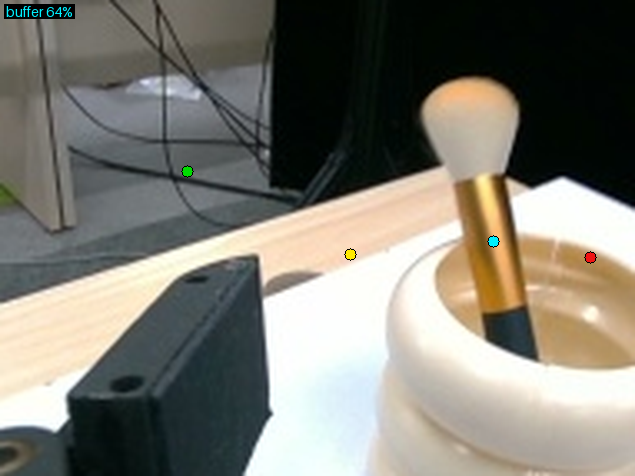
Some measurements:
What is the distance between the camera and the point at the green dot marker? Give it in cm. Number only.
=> 210.7
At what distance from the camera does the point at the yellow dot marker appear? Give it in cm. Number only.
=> 47.5
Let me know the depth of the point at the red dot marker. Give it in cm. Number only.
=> 25.5
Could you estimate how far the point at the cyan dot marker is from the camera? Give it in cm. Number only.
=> 24.2
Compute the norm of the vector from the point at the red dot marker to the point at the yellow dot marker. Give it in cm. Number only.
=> 23.3
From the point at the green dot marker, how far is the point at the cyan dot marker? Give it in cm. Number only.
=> 191.9
